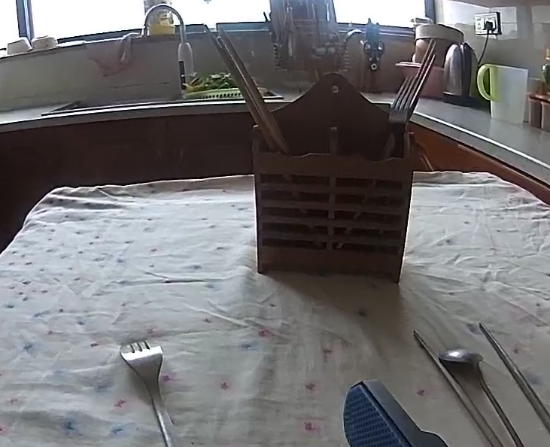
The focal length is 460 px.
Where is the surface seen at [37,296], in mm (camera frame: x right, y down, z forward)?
(-217, 67, 385)

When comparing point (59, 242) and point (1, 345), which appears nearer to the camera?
point (1, 345)

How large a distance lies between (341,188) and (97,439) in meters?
0.288

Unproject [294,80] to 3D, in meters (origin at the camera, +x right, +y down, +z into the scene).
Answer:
(0.098, -0.569, 1.812)

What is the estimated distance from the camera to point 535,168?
748mm

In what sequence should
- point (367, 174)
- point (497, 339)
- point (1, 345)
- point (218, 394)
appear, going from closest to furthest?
point (218, 394) → point (1, 345) → point (497, 339) → point (367, 174)

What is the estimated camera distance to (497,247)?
519 mm

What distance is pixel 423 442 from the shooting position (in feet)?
0.286

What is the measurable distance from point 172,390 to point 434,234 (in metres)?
0.389

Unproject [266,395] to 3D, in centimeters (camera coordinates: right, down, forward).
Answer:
(-0.2, 10.9, 28.4)

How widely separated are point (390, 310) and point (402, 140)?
155mm

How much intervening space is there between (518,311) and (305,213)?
0.737 feet

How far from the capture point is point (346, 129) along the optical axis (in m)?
0.457

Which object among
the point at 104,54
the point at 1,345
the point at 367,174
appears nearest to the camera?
the point at 1,345

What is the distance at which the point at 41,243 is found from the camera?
19.80 inches

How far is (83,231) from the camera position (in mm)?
540

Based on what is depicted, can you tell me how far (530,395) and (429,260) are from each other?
0.218 metres

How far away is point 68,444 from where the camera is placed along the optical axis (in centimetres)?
22.7

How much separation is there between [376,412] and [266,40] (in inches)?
75.29

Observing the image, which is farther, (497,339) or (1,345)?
(497,339)

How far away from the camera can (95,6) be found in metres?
1.908

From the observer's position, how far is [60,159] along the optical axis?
54.84 inches

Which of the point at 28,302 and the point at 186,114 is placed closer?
the point at 28,302
